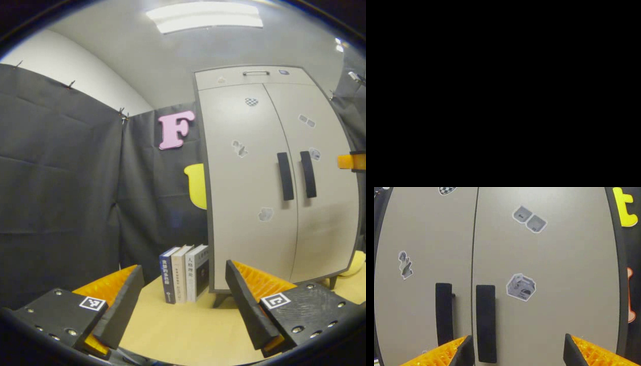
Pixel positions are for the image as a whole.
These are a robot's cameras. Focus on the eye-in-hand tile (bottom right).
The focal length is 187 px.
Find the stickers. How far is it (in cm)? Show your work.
Position in the image: (520, 286)
Opposite edges: (508, 281), (533, 293)
Size in the image = √((533 − 508)² + (293 − 281)²) = 28 px
Actual size ≈ 4.6 cm
Depth = focal length × actual size ÷ size in the image = 187 × 4.6 ÷ 28 = 30.7 cm
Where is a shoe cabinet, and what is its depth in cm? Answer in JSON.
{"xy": [495, 277], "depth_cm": 30.6}
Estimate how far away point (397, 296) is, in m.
0.32
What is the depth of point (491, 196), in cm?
34.2
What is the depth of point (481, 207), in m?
0.34
